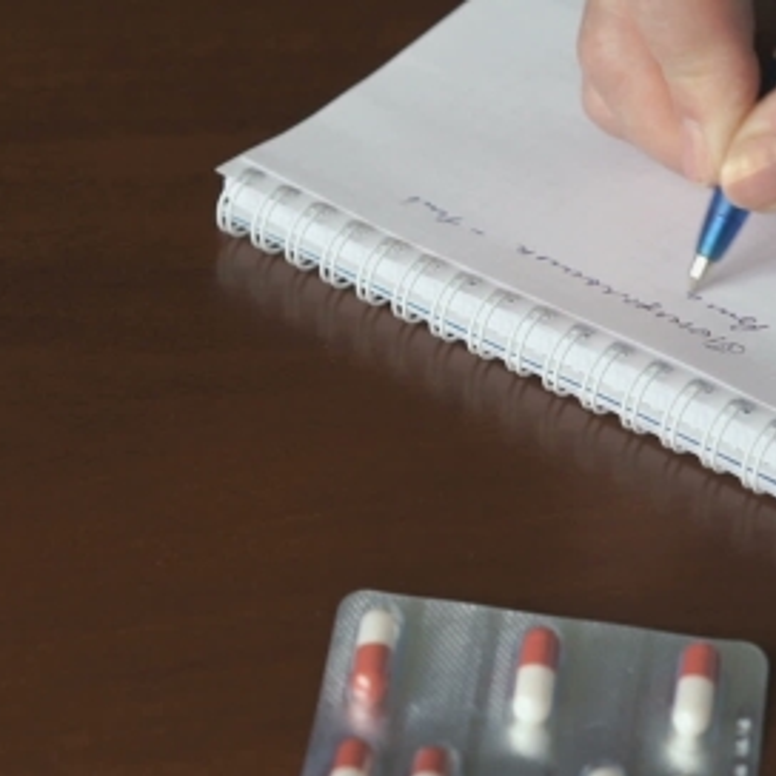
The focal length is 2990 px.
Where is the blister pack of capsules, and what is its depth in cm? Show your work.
Position in the image: (534, 751)
Opposite edges: (318, 728), (757, 768)
Span in the image = sqrt((757 - 318)^2 + (768 - 728)^2) = 441 px
Actual span: about 8.6 cm
Distance = focal length * actual span / span in the image = 2990 * 8.6 / 441 = 58.3 cm
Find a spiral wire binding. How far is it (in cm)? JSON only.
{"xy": [557, 352], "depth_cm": 65.6}
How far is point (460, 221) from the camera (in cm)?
69.0
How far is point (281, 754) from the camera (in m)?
0.583
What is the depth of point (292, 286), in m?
0.690
